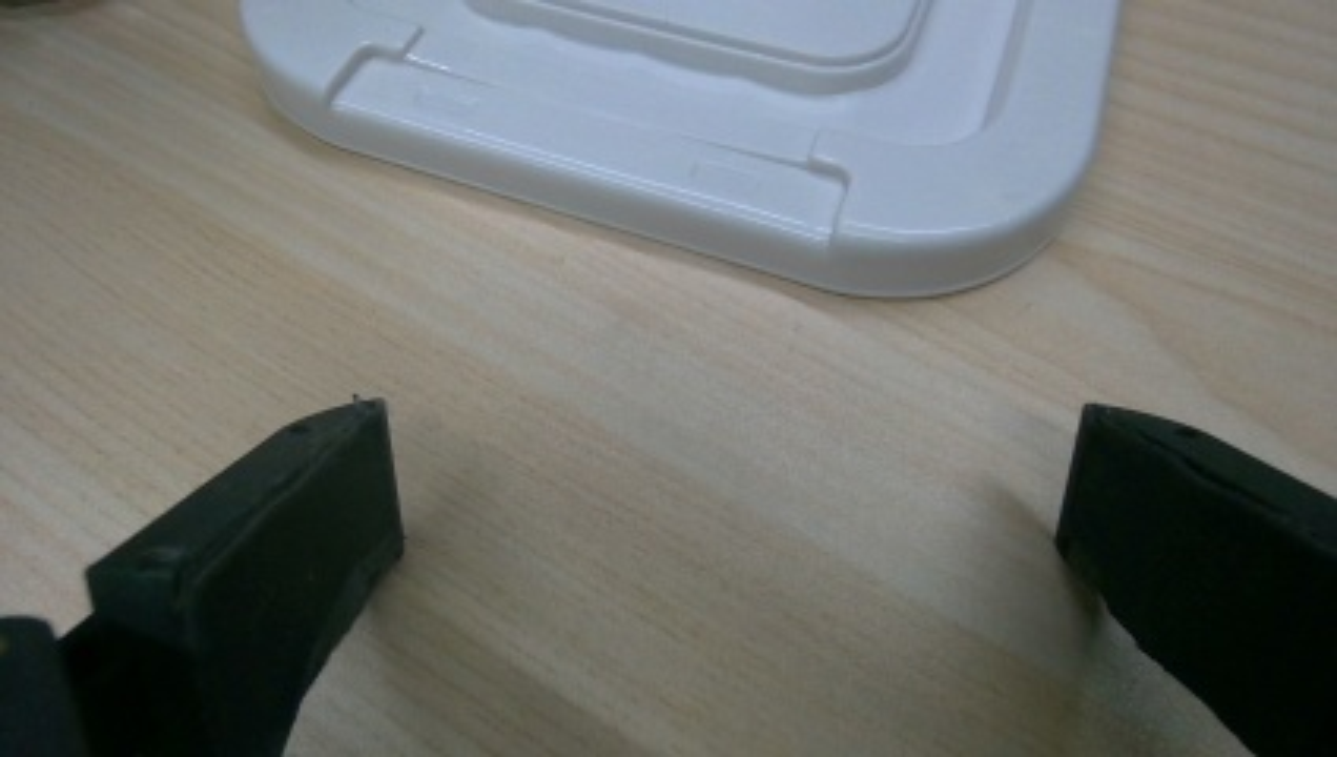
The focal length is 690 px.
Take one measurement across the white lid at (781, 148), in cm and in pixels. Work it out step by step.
Real size ≈ 13.5 cm
Endpoints: (338, 148), (1092, 148)
Apparent size = 1092 − 338 = 754 px
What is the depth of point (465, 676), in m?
0.088
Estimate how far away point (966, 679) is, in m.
0.088
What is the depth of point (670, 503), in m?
0.099
